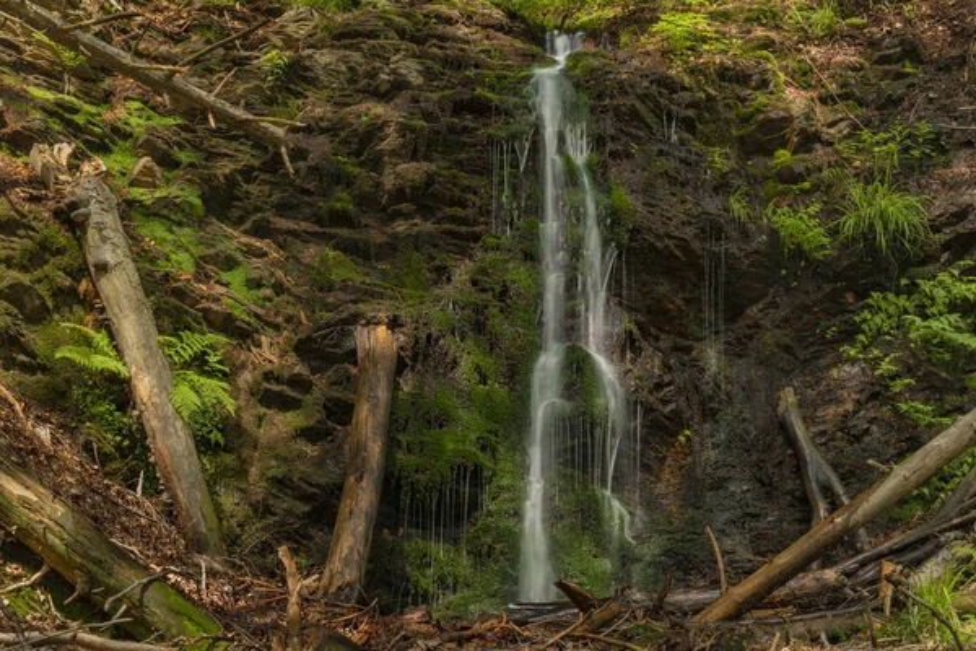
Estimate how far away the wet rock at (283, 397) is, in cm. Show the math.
Edge pixels: (258, 394), (302, 405)
Real size ≈ 37.1 cm
Apparent size = √((302 − 258)² + (405 − 394)²) = 45 px
Focal length ≈ 870 px
Depth = focal length × real size / apparent size = 870 × 37.1 / 45 = 717.3 cm
